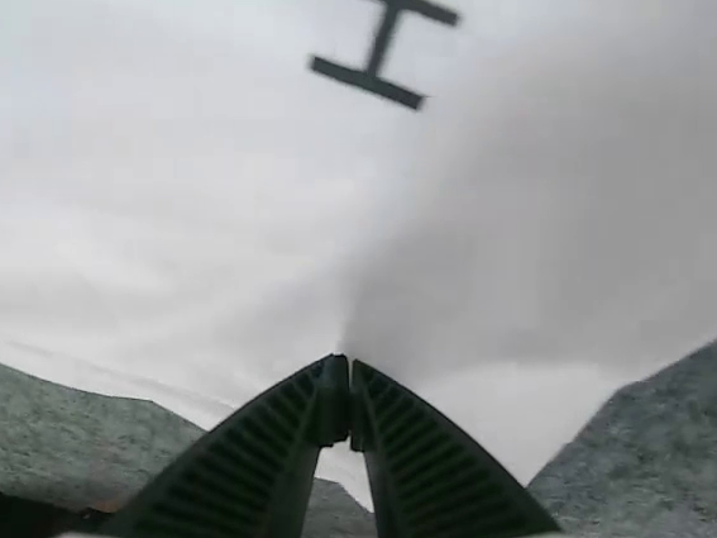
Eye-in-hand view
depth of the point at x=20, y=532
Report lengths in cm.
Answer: 27.3 centimetres
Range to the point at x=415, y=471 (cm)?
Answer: 9.5 centimetres
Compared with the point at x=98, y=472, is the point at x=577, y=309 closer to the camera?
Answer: yes
